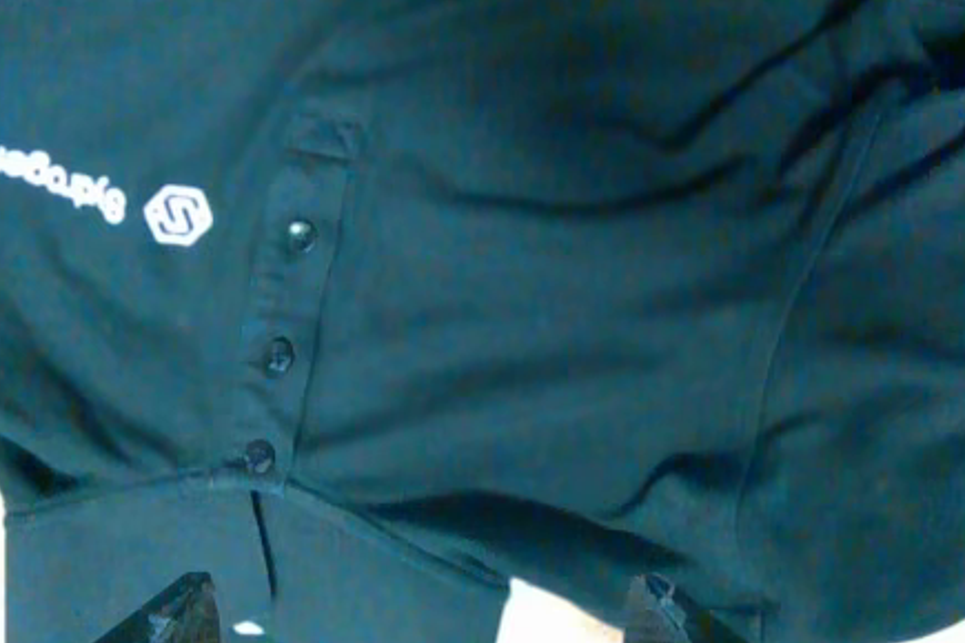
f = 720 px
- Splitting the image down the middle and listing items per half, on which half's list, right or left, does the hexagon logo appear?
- left
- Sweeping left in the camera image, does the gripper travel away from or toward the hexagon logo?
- toward
